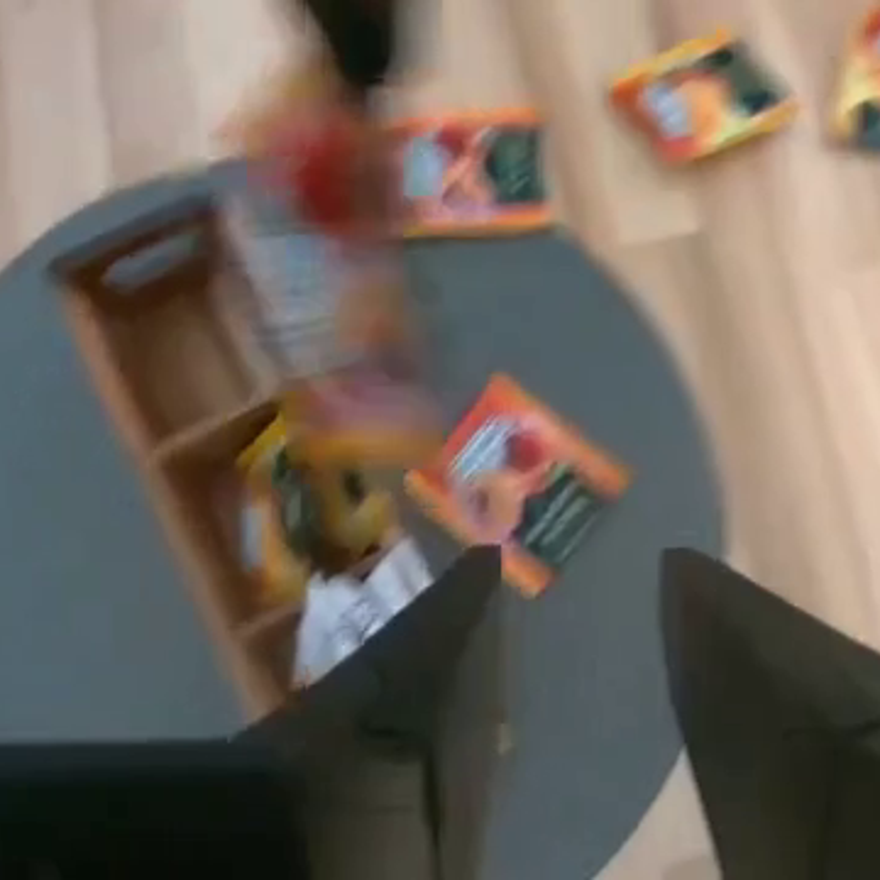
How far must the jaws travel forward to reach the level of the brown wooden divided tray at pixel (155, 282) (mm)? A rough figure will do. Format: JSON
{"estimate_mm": 243}
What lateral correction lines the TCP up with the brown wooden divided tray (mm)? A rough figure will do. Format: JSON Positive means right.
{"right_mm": -164}
